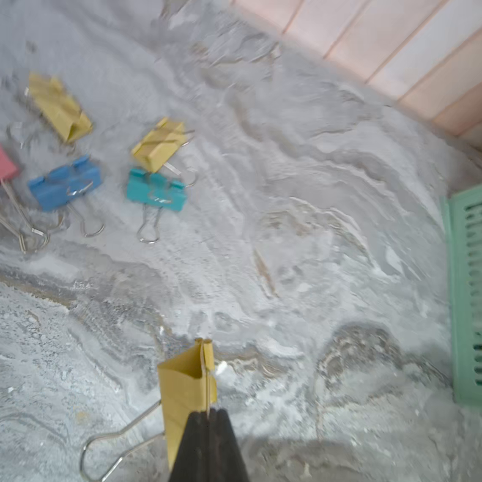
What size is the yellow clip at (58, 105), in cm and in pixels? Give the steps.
Real size ≈ 6.5 cm
Edges: (33, 72), (82, 136)
Size in pixels = √((82 − 33)² + (136 − 72)²) = 81 px
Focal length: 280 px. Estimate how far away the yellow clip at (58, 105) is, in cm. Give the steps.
Distance = focal length × real size ÷ size in pixels = 280 × 6.5 ÷ 81 = 22.5 cm
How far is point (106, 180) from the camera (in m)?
0.25
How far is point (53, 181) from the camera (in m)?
0.22
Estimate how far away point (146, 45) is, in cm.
28.5
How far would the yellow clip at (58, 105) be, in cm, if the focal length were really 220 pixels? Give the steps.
Distance = focal length × real size ÷ size in pixels = 220 × 6.5 ÷ 81 = 17.7 cm
